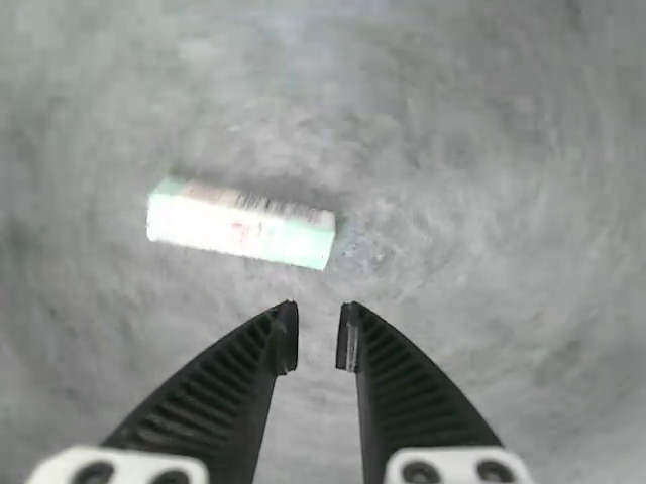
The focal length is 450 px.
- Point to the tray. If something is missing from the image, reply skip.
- skip
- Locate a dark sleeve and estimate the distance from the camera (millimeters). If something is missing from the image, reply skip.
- skip
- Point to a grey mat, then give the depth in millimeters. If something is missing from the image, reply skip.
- column 486, row 151, 148 mm
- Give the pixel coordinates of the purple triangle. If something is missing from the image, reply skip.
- skip
